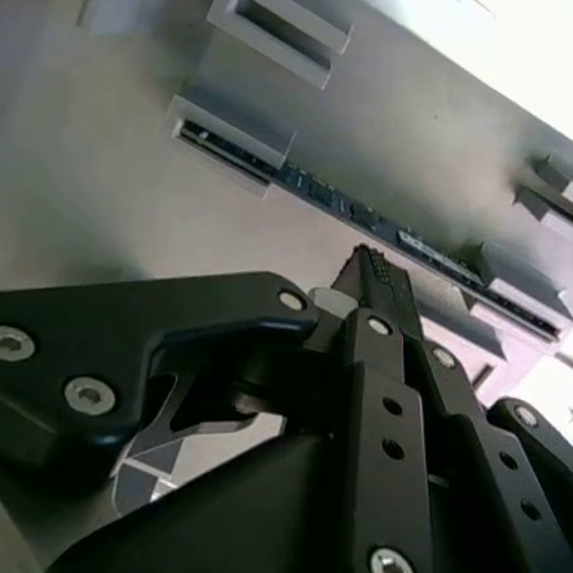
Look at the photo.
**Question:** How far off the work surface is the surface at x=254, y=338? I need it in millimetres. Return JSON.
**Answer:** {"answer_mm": 103}

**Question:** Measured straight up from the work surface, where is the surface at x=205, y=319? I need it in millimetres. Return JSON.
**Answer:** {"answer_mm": 109}

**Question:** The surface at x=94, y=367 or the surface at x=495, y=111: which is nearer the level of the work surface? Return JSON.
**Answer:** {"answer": "surface at x=495, y=111"}

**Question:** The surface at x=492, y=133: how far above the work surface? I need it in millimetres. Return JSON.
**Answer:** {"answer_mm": 0}

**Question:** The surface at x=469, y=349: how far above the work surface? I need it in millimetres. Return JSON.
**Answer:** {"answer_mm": 15}

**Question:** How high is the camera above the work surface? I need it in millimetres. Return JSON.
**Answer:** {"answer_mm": 196}

